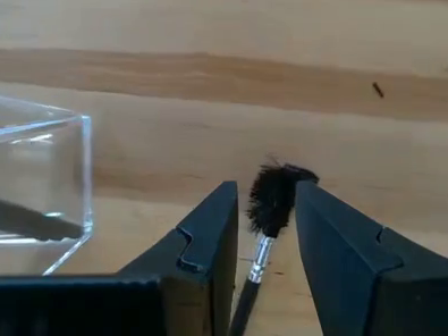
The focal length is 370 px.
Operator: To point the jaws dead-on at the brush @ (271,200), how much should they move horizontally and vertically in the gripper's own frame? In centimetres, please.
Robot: Right: 0.3 cm, down: 2.1 cm.
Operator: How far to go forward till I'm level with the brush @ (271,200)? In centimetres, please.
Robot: Approx. 3.2 cm.
